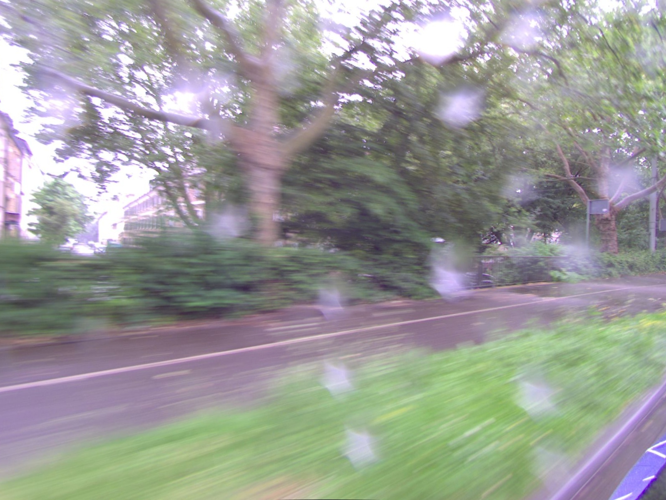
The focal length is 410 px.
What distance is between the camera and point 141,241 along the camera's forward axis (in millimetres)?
5907

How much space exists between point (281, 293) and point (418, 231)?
3.92 metres

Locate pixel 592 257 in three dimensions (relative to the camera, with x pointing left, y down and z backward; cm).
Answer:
(-1149, 30, -1838)

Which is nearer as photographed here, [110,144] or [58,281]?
[58,281]

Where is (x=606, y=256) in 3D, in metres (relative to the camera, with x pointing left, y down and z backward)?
(-12.59, 0.28, -19.15)

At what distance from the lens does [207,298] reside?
20.1 feet

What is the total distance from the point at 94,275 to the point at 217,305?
6.08 feet

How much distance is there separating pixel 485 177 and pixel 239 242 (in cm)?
718

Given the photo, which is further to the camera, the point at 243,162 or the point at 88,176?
the point at 88,176

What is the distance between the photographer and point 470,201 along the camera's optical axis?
11073 mm

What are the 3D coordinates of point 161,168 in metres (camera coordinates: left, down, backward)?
(9.47, -4.33, -22.70)

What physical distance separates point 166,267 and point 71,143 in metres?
20.3

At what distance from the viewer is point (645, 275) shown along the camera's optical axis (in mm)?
20556

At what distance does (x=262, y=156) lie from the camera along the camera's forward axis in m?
7.68

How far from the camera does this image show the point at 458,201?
12086mm

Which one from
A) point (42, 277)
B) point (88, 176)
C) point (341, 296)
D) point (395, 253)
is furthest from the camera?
point (88, 176)

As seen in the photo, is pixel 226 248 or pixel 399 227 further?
pixel 399 227

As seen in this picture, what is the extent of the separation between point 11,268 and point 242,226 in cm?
314

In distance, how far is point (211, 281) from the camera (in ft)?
21.2

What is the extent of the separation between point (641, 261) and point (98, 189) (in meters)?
31.6

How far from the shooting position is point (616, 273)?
66.4ft

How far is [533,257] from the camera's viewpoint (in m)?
17.1

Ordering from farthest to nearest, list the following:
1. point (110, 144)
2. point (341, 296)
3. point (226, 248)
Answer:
point (110, 144), point (341, 296), point (226, 248)
